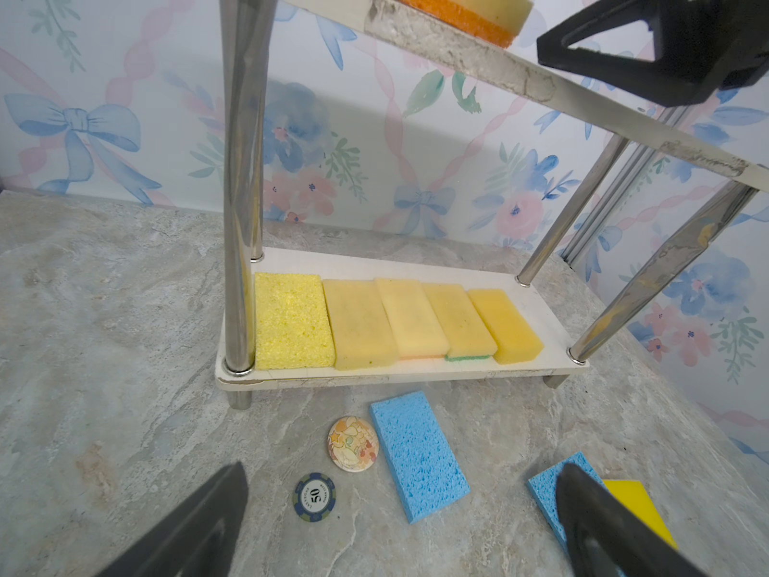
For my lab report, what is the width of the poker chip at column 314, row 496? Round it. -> 4 centimeters
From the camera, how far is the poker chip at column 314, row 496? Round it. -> 31 centimeters
